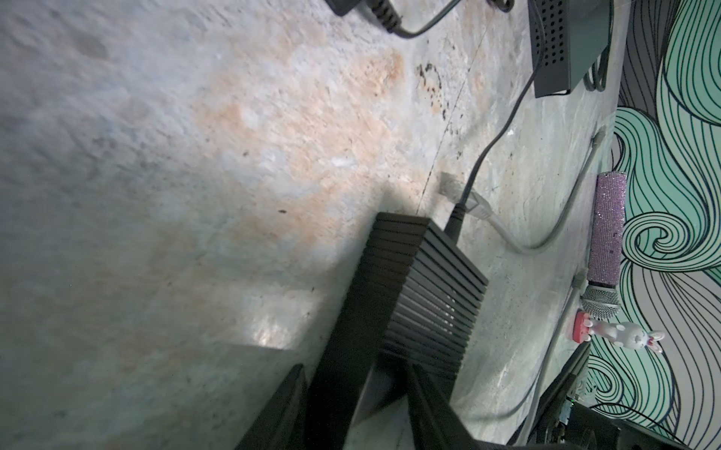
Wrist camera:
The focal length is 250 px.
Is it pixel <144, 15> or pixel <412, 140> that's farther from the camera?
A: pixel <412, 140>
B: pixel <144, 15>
A
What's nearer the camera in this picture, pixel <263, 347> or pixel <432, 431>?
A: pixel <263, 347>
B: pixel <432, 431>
B
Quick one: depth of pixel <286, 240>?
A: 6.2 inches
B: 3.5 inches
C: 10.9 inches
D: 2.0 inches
B
